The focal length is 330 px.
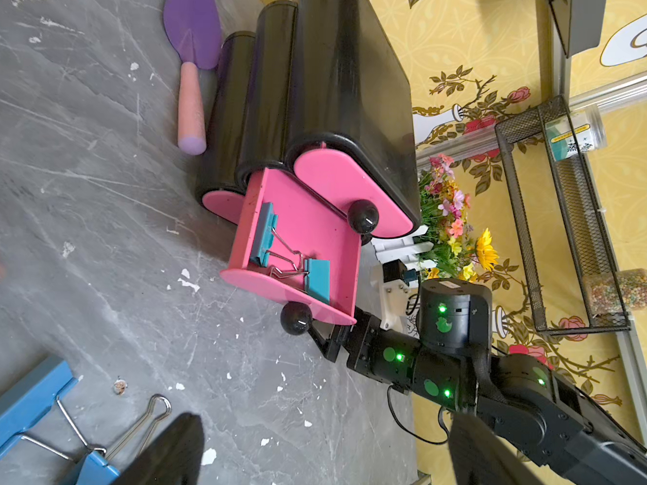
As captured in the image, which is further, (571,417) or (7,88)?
(571,417)

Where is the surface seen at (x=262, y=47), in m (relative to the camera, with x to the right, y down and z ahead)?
(-0.063, -0.188, 0.336)

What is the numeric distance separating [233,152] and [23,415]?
23.6 cm

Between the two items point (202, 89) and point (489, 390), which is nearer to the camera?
point (489, 390)

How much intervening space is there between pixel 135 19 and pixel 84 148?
0.148 meters

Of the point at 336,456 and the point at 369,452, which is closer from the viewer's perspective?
the point at 336,456

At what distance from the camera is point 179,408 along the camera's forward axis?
28.1cm

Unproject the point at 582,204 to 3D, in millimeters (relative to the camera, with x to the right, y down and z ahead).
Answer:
(512, -71, 648)

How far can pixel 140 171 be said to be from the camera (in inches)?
11.51

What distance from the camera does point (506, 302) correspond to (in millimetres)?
730

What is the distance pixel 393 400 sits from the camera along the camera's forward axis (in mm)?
638

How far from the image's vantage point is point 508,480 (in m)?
0.067

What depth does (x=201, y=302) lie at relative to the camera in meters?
0.319

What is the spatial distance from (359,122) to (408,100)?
17.7 centimetres

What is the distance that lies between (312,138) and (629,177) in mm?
762

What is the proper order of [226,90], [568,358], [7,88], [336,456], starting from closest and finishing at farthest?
[7,88] < [226,90] < [336,456] < [568,358]

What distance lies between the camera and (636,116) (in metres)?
0.694

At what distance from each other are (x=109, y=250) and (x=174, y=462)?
0.224 meters

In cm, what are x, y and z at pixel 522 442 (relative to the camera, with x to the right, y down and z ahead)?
(17.7, 16.7, 28.7)

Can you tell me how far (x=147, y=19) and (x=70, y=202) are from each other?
20.4 cm

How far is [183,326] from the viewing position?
29.8 centimetres

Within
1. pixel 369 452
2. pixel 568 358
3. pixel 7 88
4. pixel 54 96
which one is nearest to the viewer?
pixel 7 88

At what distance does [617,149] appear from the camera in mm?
696
